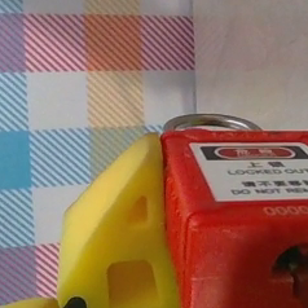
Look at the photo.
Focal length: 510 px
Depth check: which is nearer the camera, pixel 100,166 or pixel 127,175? pixel 127,175
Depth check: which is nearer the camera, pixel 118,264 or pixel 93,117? pixel 118,264
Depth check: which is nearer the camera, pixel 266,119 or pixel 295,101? pixel 295,101
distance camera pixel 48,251 approximately 81cm
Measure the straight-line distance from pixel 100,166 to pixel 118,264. approximately 70cm
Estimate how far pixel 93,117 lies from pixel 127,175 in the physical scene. approximately 70cm
